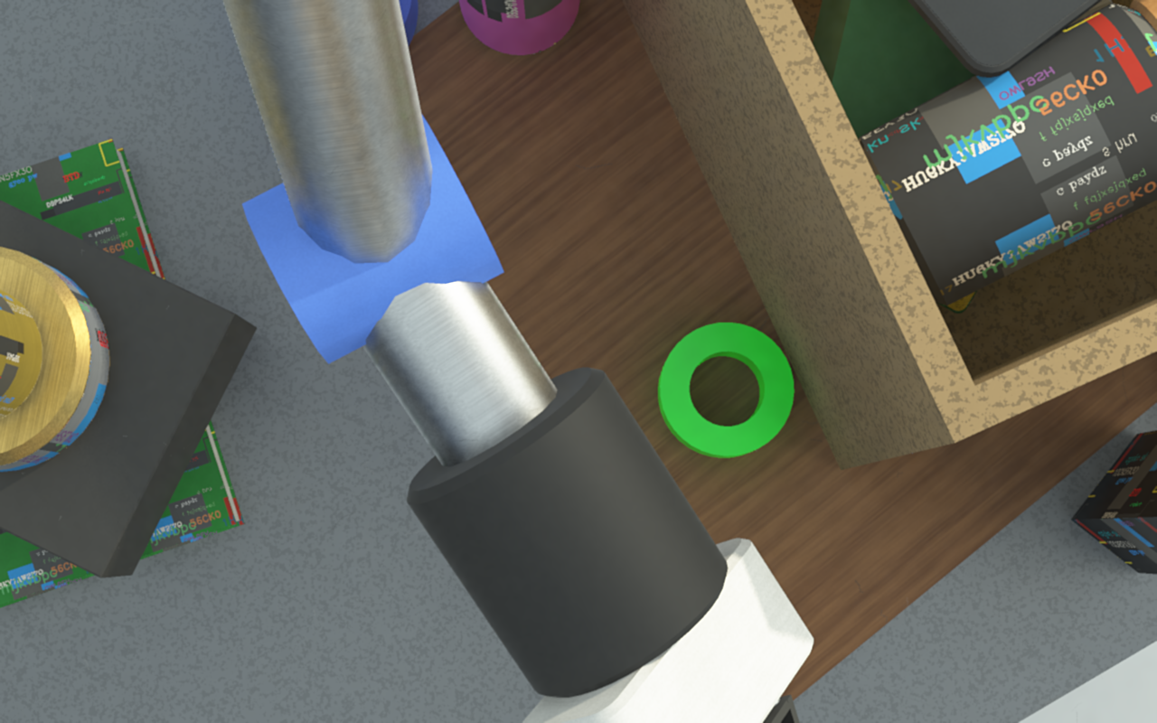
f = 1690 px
Input: What depth does the camera see the spot at pixel column 719, row 89 at, in m?
Output: 0.623
Input: Along the viewing direction, how far away is the spot at pixel column 917, row 380, in m?
Output: 0.522
Input: What's the depth to the spot at pixel column 126, row 628, in m?
Output: 0.722
Input: 0.2 meters: is the spot at pixel column 466, row 517 farther than that from the camera? True or false?
Output: True
Input: From the camera's point of view, which is nearer: the spot at pixel column 14, row 675 or the spot at pixel column 858, row 226?
Output: spot at pixel column 858, row 226
